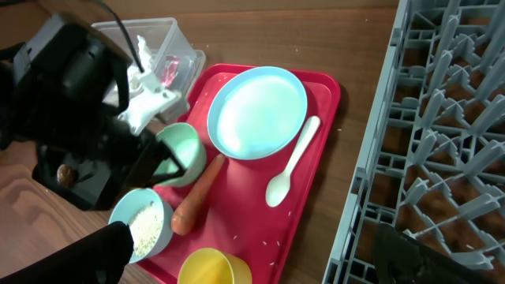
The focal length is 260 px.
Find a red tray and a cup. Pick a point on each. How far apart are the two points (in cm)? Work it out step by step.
Red tray: pixel (237, 215), depth ≈ 39.8 cm
Cup: pixel (211, 267), depth ≈ 33.7 cm
Difference in the image plane ≈ 6.0 cm
Depth difference = 39.8 − 33.7 = 6.1 cm
Straight-line distance = √(difference in the image plane² + depth difference²) = √(6.0² + 6.1²) = 8.6 cm
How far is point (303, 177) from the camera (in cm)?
38.2
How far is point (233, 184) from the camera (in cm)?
42.3
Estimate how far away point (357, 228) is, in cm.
31.8
